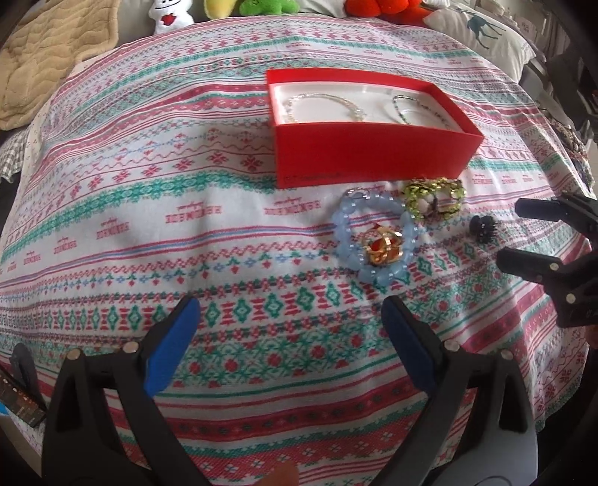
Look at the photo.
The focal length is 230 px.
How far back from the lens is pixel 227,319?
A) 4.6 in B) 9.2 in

A

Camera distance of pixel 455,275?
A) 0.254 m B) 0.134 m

B

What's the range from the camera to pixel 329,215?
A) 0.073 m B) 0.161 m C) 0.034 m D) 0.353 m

B

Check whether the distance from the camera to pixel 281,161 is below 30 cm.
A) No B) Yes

B

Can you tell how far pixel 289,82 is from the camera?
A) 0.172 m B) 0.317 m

A

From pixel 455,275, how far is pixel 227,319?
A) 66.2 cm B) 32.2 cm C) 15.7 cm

C

